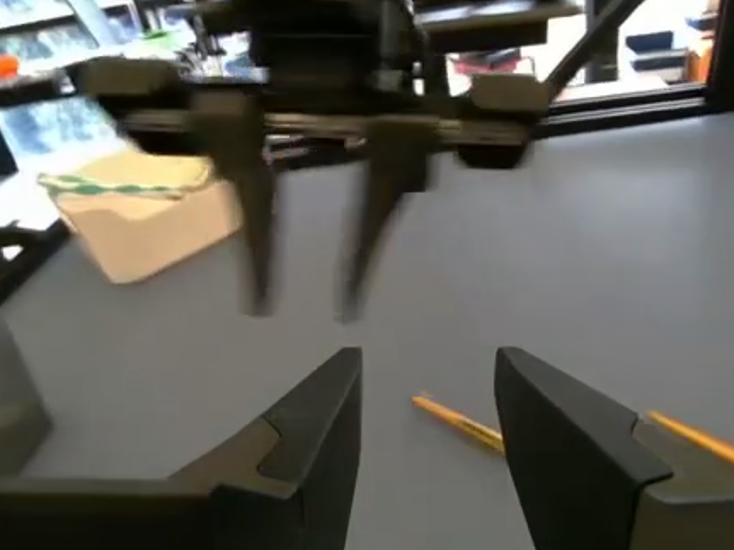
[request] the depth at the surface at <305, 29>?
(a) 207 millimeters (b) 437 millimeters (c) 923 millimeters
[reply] (a)
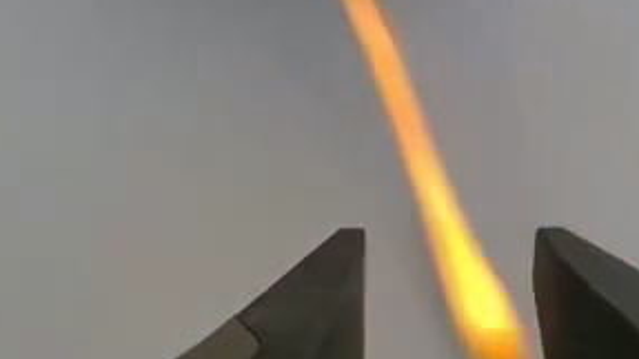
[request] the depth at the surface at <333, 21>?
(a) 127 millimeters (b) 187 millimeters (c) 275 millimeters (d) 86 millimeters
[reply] (c)
